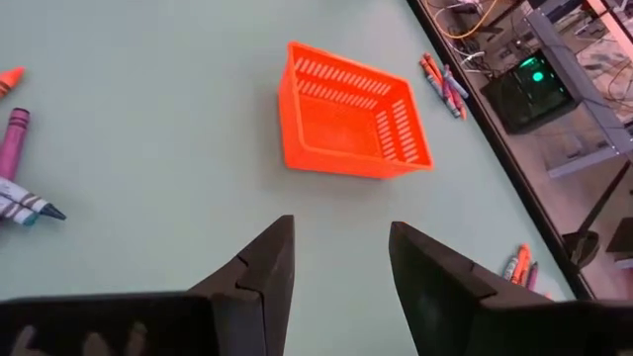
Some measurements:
If you ran np.fliplr on the photo, which side would the pink crayon at column 21, row 117 appear on, left or right? Answer: right
From the camera's view, which way should the gripper move to reach the pink crayon at column 21, row 117: left or right? Answer: left
